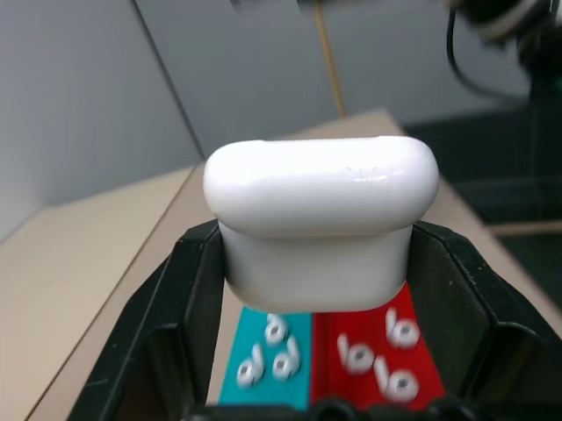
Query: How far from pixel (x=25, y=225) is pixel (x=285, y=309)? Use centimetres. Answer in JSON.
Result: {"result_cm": 84.5}
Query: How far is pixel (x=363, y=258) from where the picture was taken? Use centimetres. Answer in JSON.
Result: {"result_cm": 8.5}
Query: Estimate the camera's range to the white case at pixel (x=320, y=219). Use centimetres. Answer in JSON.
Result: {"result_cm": 7.3}
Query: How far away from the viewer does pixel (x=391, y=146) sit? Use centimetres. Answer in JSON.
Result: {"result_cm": 7.3}
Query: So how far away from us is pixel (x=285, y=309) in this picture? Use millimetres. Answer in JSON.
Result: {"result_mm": 94}
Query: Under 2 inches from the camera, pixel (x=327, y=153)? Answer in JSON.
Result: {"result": false}
